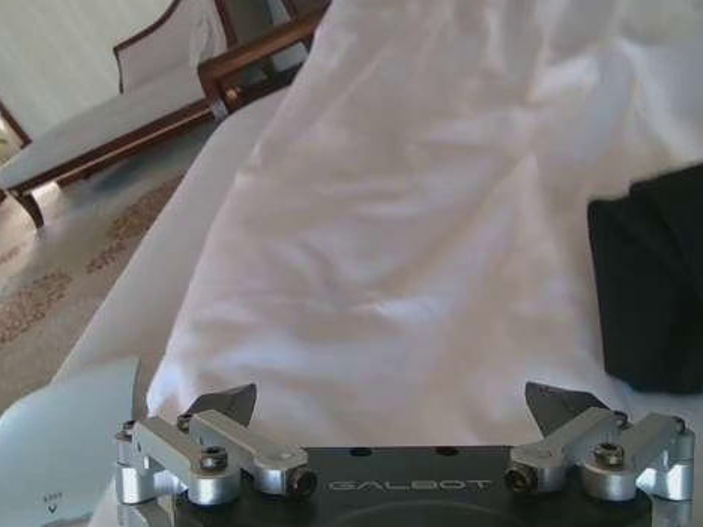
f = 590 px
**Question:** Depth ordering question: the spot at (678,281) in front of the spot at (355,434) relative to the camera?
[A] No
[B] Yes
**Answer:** [B] Yes

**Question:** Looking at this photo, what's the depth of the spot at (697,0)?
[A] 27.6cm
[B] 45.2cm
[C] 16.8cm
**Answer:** [B] 45.2cm

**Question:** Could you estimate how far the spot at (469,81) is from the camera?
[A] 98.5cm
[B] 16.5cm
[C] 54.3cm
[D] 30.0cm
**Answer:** [C] 54.3cm

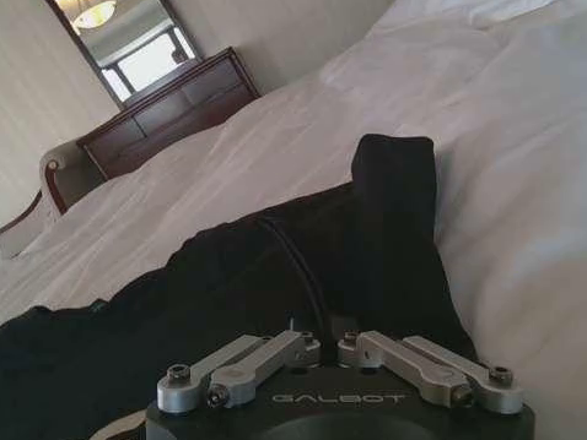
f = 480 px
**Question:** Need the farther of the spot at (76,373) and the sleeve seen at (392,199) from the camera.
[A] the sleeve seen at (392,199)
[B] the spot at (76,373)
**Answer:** [B] the spot at (76,373)

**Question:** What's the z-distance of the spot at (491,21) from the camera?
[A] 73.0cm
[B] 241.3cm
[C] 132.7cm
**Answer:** [A] 73.0cm

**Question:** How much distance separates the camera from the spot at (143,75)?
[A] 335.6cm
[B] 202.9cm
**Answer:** [A] 335.6cm

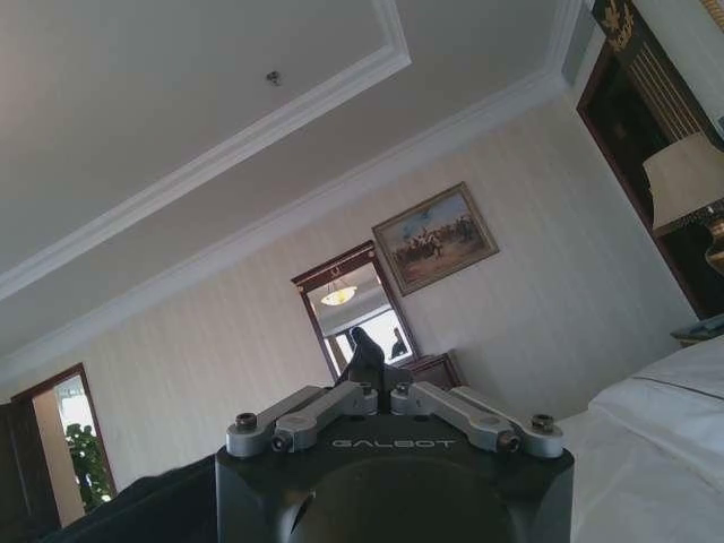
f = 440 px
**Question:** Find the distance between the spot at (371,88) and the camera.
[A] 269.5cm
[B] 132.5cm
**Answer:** [A] 269.5cm

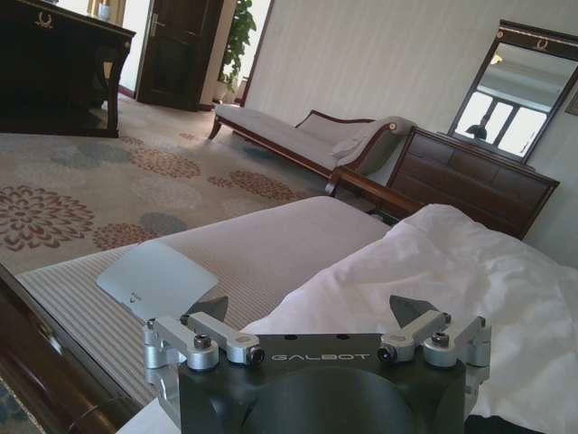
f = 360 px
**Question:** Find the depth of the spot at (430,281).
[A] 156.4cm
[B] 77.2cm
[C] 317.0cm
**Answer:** [B] 77.2cm

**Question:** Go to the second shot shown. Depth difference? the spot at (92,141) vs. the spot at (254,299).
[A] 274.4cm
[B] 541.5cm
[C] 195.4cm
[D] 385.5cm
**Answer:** [A] 274.4cm

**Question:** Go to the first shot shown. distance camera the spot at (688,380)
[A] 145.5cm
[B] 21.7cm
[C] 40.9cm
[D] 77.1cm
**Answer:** [B] 21.7cm

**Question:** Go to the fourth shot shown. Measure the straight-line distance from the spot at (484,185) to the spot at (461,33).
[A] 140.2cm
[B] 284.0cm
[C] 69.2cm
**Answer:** [A] 140.2cm

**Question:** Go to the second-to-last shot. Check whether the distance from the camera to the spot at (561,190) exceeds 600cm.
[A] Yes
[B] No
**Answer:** [B] No

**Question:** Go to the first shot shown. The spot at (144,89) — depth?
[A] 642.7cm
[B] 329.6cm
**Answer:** [B] 329.6cm

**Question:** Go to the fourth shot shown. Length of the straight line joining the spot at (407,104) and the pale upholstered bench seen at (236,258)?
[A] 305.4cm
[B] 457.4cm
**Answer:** [A] 305.4cm

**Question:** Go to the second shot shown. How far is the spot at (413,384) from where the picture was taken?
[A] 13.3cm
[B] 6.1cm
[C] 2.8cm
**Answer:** [A] 13.3cm

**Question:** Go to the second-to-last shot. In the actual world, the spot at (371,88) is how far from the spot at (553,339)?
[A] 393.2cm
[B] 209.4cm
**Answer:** [B] 209.4cm

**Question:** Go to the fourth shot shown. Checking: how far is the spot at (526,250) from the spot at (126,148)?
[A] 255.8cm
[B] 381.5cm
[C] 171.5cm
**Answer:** [A] 255.8cm

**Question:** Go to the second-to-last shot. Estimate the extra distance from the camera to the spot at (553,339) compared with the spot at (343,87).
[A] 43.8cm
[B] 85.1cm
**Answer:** [A] 43.8cm

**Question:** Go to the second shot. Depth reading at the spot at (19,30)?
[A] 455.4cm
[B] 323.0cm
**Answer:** [B] 323.0cm

